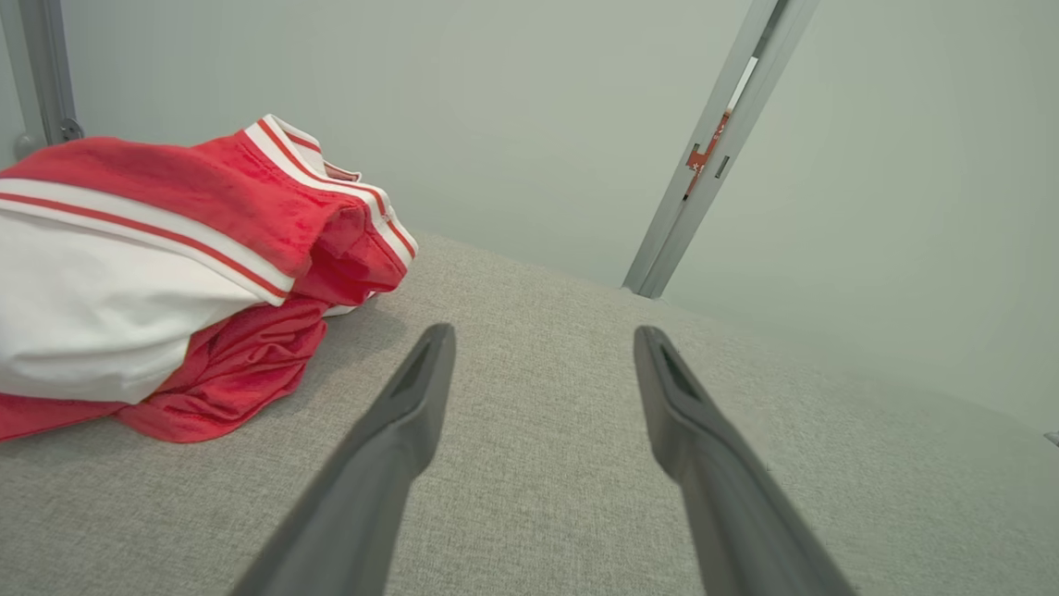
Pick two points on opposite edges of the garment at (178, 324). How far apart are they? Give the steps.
Physical size ≈ 13.1 cm
Opposite edges: (156, 145), (193, 441)
Size in the image = √((193 - 156)² + (441 - 145)²) = 298 px
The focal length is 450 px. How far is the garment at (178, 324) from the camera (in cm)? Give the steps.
Depth = focal length × physical size / size in the image = 450 × 13.1 / 298 = 19.8 cm
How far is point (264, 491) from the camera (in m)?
0.199
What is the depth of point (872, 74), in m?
0.613
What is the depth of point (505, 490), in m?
0.232
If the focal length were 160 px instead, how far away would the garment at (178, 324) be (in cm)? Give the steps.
Depth = focal length × physical size / size in the image = 160 × 13.1 / 298 = 7.0 cm
